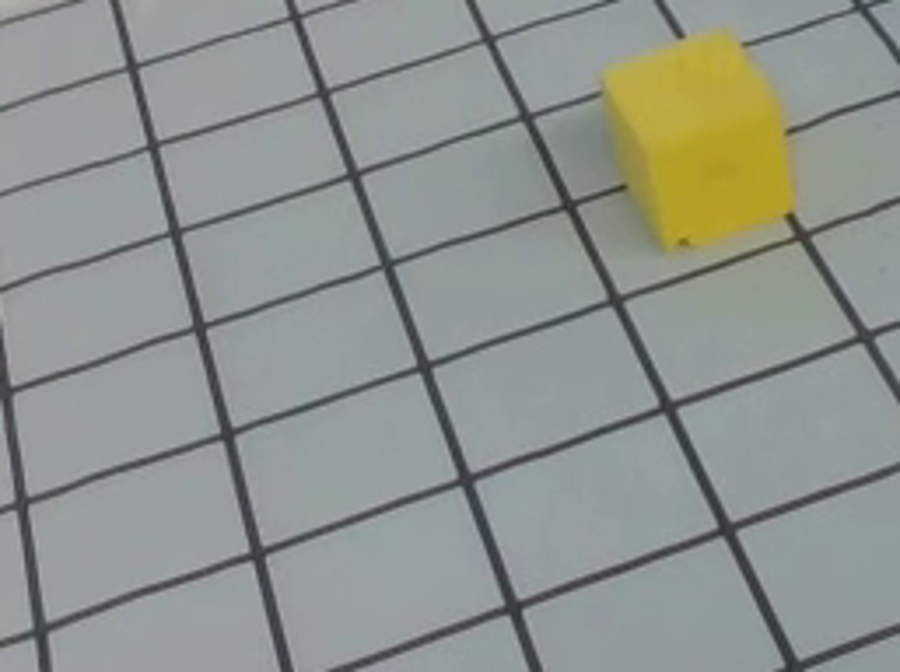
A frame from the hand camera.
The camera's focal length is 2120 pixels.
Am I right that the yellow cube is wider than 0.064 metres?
No.
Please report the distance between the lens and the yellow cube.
I'd say 0.497 metres.
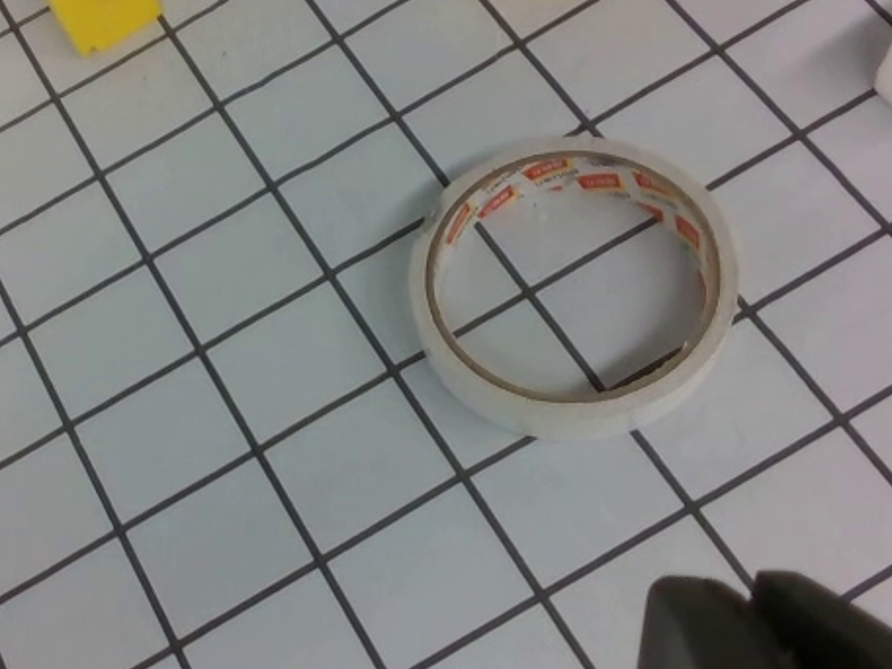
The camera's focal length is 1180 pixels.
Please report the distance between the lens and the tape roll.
I'd say 0.357 metres.
